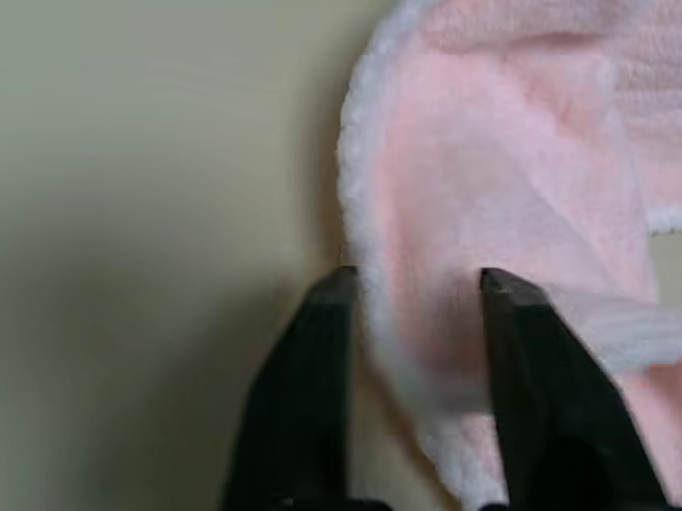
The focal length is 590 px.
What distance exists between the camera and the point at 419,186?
136mm

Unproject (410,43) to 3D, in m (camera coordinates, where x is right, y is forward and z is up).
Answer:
(0.017, 0.135, 0.050)

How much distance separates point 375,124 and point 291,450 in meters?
0.079

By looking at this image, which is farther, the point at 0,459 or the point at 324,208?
the point at 324,208

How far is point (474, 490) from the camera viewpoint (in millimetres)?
130

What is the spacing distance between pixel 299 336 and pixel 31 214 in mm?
81

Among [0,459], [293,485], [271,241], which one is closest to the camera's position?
[293,485]

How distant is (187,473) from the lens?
131 millimetres

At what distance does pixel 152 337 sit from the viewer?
13.7cm

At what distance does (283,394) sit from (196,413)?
0.060 metres

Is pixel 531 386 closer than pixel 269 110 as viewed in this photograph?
Yes

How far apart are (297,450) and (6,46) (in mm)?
131

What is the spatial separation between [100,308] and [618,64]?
0.151 m

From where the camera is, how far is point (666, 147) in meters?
0.175

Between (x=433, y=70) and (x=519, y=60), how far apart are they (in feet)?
0.088

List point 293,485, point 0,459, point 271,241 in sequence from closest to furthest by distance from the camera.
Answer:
point 293,485
point 0,459
point 271,241

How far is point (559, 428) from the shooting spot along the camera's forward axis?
0.253 ft

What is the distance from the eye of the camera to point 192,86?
0.163m

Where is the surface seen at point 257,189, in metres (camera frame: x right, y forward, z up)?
(-0.022, 0.160, 0.018)

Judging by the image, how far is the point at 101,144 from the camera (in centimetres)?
14.8

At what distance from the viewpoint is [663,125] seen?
0.564 ft

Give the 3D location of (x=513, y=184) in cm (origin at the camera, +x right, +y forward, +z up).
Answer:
(4.3, 14.2, 1.7)
